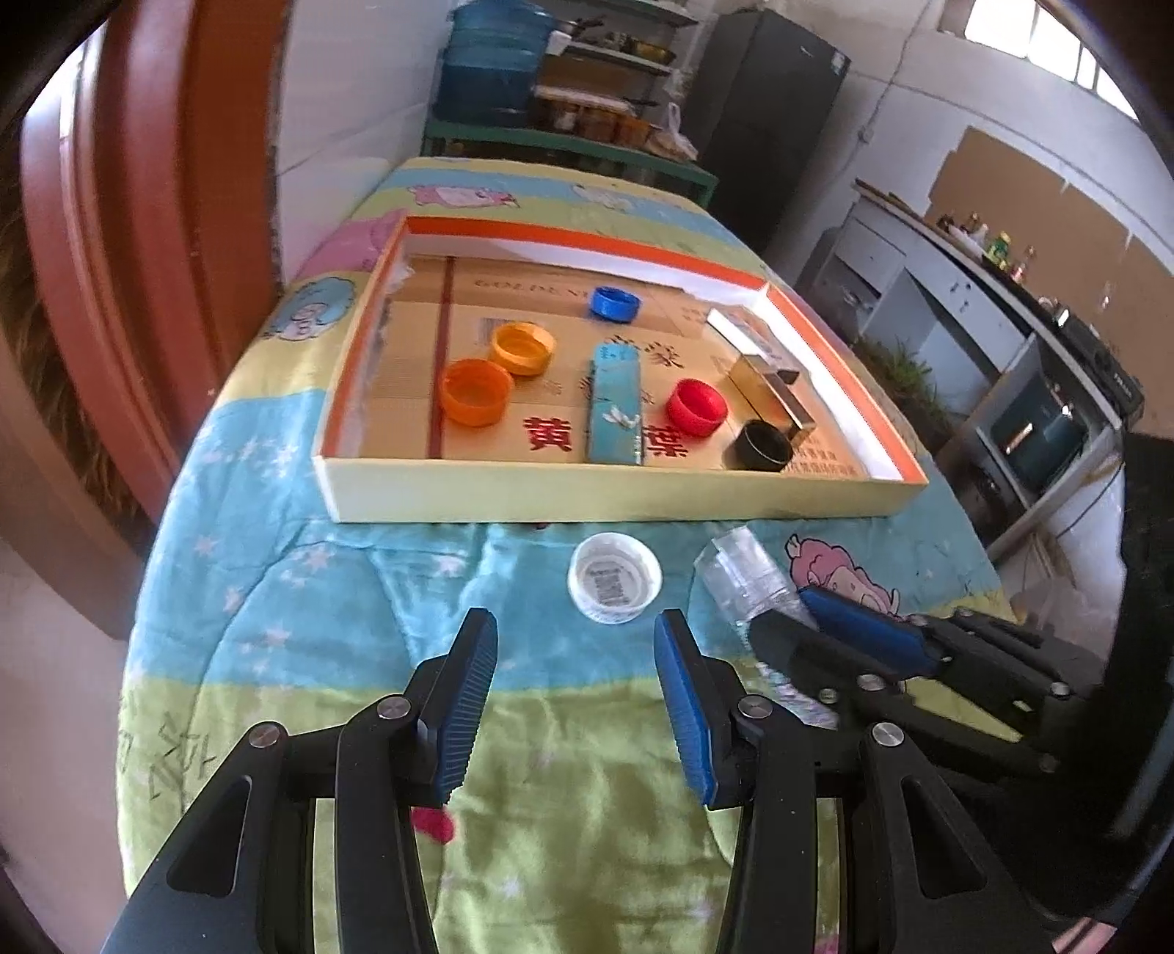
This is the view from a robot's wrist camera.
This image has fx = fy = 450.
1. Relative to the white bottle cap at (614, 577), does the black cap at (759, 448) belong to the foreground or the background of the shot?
The background.
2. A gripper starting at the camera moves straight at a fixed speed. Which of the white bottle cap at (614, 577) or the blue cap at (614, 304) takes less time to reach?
The white bottle cap.
